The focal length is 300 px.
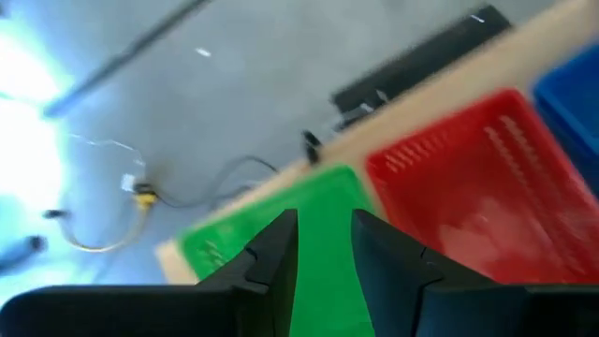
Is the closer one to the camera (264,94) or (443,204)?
(443,204)

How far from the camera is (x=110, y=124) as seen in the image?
5.511 ft

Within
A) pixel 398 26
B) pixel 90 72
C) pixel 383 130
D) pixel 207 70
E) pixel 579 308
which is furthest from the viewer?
pixel 90 72

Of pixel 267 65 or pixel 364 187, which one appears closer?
pixel 364 187

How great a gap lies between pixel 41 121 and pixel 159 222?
1096 millimetres

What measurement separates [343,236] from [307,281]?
54 millimetres

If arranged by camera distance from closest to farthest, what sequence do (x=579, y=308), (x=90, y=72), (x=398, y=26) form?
(x=579, y=308) → (x=398, y=26) → (x=90, y=72)

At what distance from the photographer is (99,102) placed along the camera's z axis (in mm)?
1724

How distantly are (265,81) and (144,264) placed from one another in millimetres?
1087

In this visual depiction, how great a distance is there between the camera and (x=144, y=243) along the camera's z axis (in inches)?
60.08

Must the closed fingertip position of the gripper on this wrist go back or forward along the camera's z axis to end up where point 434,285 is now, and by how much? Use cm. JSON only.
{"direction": "back", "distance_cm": 5.2}

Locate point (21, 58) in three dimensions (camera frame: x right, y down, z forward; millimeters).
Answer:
(-1811, -729, 1944)

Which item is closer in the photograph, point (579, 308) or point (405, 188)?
point (579, 308)

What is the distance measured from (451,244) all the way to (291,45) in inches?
52.82

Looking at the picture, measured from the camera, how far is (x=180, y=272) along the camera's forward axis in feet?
1.592

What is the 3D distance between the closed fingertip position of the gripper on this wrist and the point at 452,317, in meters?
0.062

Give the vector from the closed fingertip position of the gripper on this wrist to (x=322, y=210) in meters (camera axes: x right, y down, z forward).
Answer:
(0.009, 0.018, 0.176)

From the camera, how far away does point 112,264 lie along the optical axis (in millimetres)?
1566

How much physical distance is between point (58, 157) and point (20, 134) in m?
0.380

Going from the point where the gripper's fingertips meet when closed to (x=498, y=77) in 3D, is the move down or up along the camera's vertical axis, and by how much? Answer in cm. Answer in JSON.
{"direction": "up", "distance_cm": 11.6}

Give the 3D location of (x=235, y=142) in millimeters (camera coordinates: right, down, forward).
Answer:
(-315, -135, 1444)

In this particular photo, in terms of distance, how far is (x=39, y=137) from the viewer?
1.829 metres

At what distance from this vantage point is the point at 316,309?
27.7 centimetres

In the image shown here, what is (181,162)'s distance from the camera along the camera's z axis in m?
1.520

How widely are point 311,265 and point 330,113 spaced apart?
43.47 inches

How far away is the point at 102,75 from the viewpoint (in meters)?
1.741

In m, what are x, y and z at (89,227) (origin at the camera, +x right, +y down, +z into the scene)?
(-1.161, 0.311, 1.640)
